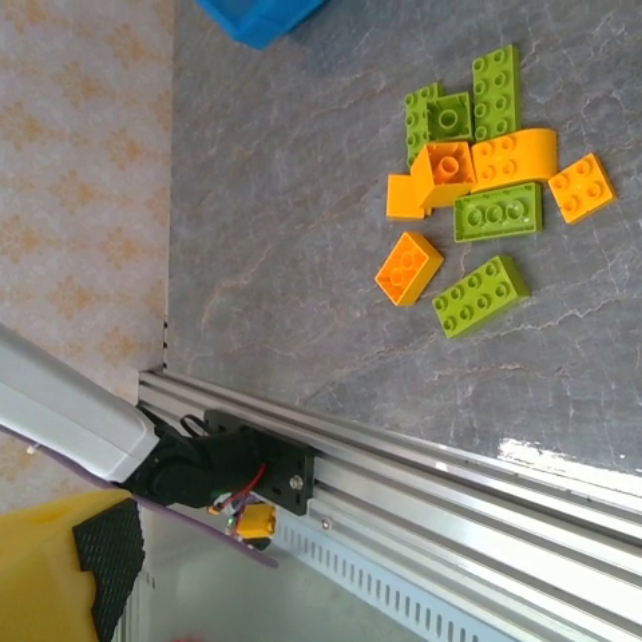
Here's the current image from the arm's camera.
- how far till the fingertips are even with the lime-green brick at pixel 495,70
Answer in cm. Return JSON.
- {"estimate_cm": 32.6}
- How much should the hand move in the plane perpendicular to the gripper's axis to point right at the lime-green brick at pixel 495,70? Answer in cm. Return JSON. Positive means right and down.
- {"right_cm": 6.8, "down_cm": -6.8}
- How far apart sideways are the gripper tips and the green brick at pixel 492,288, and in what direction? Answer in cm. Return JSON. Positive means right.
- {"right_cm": 6.4}
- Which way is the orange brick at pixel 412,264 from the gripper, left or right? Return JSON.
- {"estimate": "right"}
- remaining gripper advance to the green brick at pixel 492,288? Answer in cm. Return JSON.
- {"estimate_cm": 25.4}
